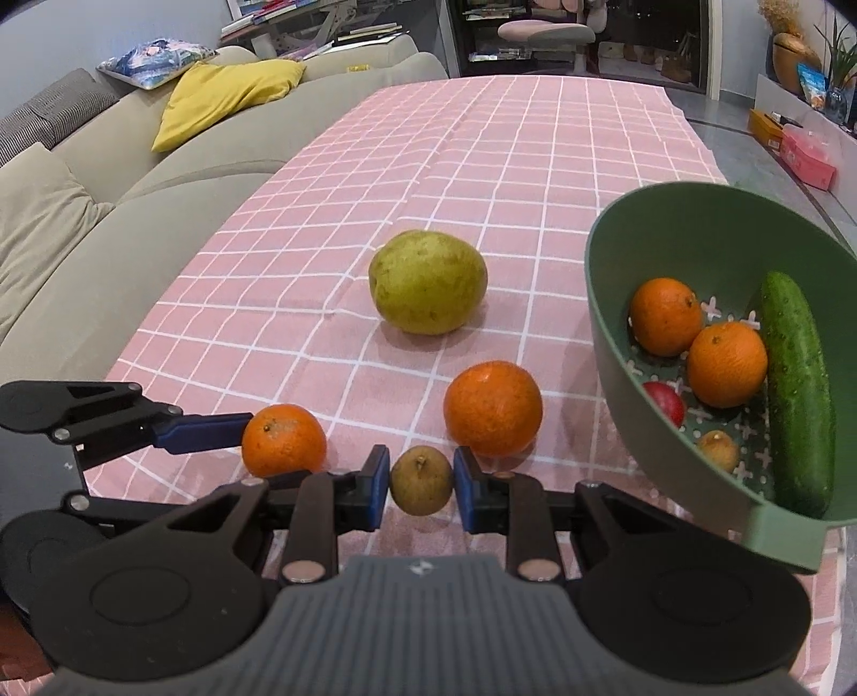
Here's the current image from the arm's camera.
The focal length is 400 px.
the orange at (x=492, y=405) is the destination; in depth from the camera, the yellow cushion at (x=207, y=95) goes closer
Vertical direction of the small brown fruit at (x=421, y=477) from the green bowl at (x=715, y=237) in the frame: down
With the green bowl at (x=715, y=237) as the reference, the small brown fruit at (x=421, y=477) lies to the left in the picture.
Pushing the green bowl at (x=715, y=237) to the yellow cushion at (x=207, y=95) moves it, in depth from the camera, farther
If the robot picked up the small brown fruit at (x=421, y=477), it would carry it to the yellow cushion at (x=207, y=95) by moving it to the left in the frame.
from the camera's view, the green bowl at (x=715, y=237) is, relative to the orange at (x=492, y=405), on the right.
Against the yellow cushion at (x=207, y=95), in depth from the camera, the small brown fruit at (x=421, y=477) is closer.
